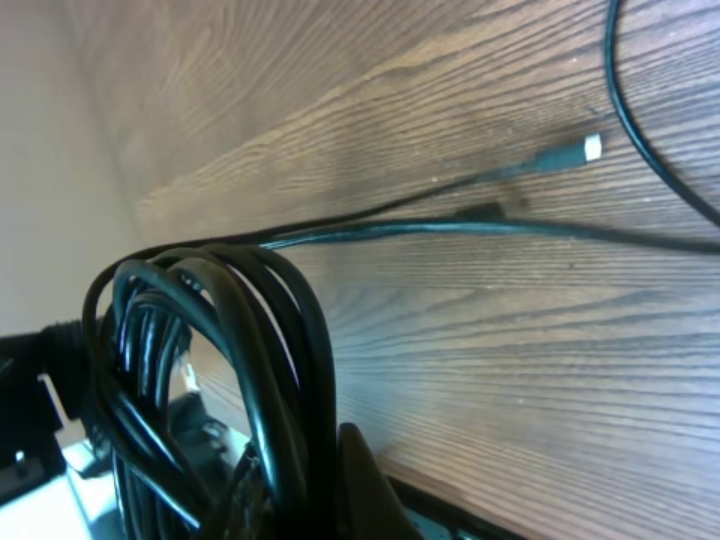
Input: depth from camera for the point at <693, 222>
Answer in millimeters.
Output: 233 mm
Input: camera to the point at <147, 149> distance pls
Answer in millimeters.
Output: 720 mm
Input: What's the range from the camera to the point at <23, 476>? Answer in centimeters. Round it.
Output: 19 cm
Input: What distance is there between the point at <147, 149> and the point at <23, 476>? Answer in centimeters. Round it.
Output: 62 cm
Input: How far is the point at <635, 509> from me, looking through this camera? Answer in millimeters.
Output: 306 mm
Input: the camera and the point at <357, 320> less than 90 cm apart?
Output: yes
